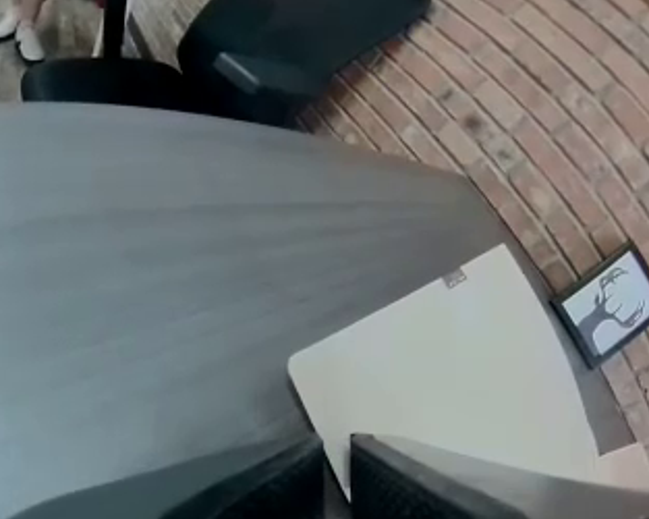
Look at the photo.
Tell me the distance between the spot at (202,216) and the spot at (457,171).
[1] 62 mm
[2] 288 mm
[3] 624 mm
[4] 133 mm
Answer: 3
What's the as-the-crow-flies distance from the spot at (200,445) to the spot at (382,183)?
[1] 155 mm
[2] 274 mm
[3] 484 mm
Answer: 2
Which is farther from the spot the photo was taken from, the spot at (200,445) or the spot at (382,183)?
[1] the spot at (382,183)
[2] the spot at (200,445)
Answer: 1
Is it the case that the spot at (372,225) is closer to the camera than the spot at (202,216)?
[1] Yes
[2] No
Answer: 2
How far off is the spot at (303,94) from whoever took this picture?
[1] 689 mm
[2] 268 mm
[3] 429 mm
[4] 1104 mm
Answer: 3
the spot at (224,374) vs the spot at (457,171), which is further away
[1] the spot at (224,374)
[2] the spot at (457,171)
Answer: 2
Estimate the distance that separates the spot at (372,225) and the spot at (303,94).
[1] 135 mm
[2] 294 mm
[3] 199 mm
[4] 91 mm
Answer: 2
